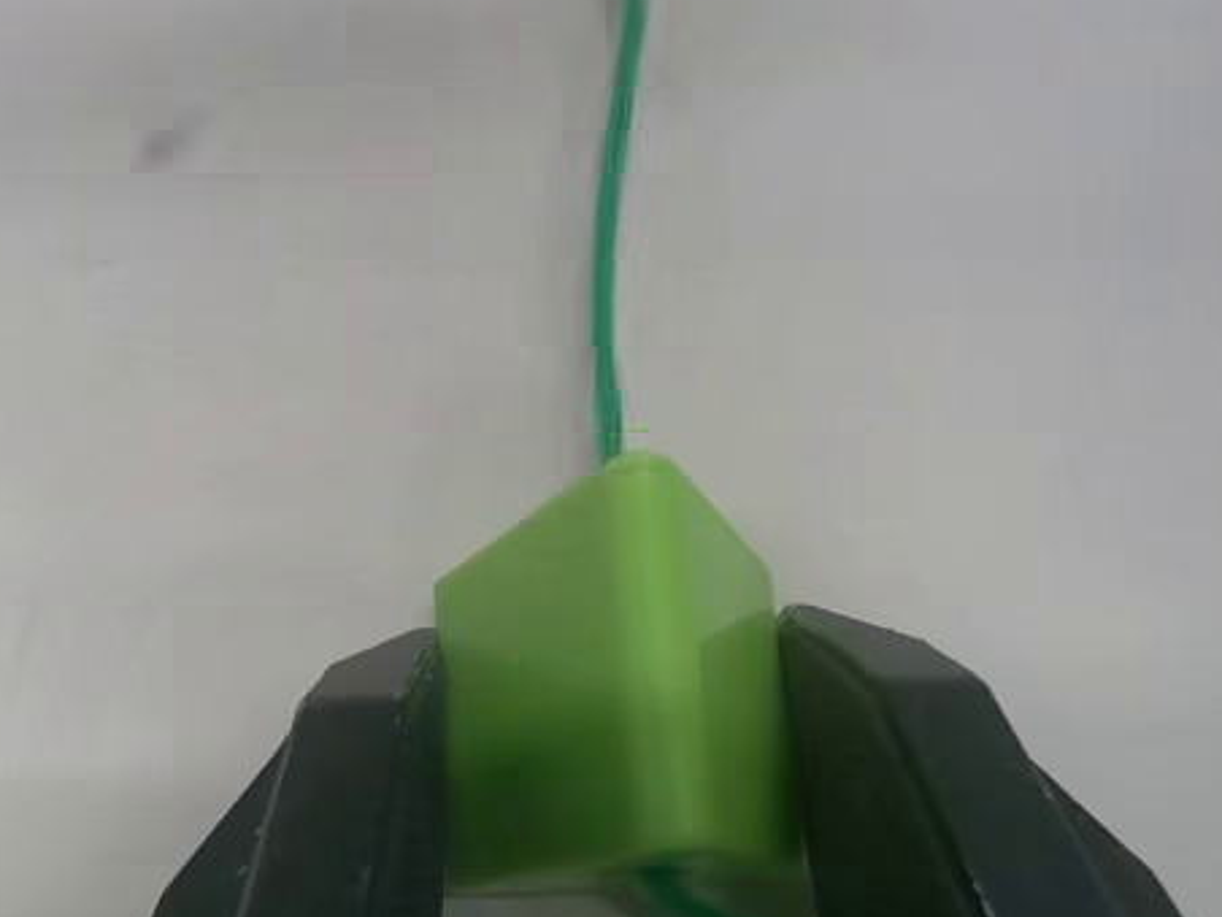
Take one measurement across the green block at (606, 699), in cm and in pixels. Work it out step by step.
Real size: about 3.1 cm
Endpoints: (584, 480), (625, 873)
Size in pixels = sqrt((625 - 584)^2 + (873 - 480)^2) = 395 px
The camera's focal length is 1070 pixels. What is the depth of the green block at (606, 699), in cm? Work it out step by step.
Depth = focal length * real size / size in pixels = 1070 * 3.1 / 395 = 8.4 cm
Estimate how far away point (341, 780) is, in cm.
6.8
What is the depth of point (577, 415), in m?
0.111
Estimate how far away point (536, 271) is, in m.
0.117
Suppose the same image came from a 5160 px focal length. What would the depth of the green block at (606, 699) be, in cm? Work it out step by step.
Depth = focal length * real size / size in pixels = 5160 * 3.1 / 395 = 40.5 cm
